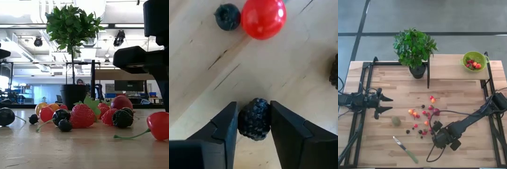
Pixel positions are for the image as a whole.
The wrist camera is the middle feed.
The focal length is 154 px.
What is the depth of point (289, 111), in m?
0.085
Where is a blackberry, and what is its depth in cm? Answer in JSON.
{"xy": [254, 119], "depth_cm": 9.8}
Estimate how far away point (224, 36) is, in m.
0.098
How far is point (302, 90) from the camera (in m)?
0.113
